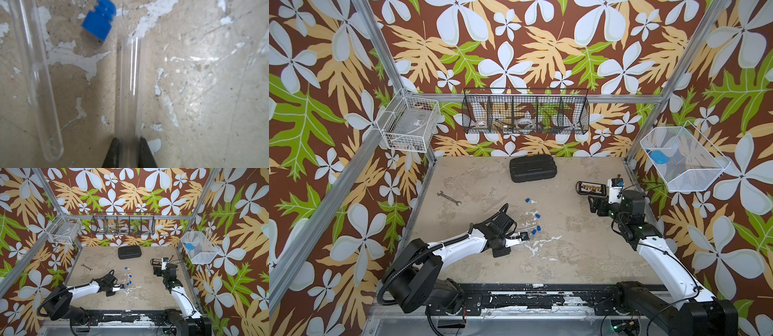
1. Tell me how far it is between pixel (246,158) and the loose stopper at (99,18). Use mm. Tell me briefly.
It's about 131mm.
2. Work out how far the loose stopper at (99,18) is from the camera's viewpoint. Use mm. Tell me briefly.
Approximately 74mm.
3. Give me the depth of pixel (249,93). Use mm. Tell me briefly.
Close to 87mm.
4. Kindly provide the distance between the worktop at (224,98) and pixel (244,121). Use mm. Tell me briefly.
Best guess: 20mm.
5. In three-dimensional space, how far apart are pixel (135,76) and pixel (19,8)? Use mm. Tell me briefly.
It's about 94mm.
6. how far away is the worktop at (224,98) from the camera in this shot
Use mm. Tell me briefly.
89mm, roughly.
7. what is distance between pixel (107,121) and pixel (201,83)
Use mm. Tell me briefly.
71mm
